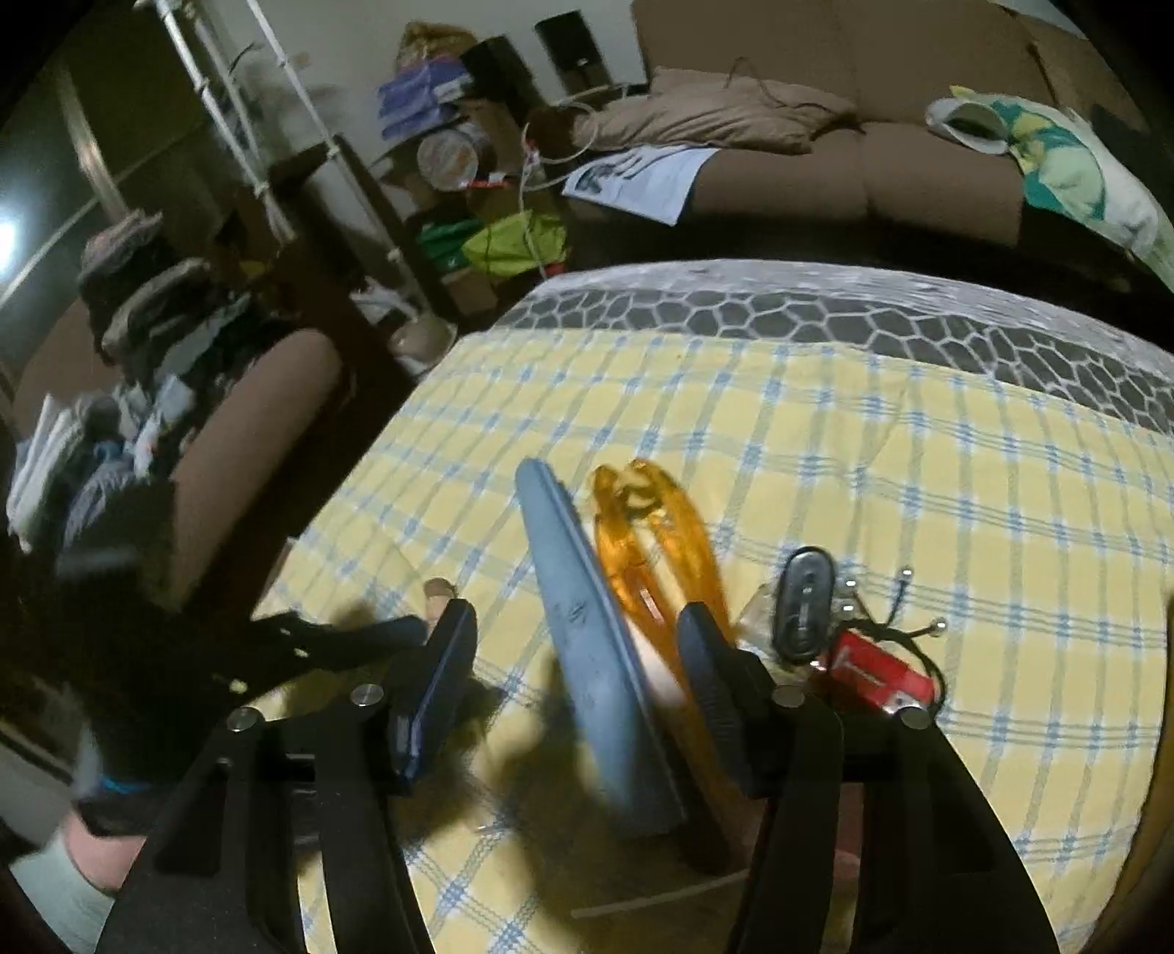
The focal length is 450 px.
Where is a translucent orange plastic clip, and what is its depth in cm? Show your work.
Position in the image: (646, 494)
Edge pixels: (611, 586), (712, 553)
Apparent size = sqrt((712 - 611)^2 + (586 - 553)^2) = 106 px
Real size: about 4.2 cm
Depth = focal length * real size / apparent size = 450 * 4.2 / 106 = 17.8 cm
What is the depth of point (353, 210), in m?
1.108
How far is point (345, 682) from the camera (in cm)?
19.8
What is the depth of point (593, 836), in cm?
12.2
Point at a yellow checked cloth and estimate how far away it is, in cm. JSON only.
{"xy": [780, 415], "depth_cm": 20.9}
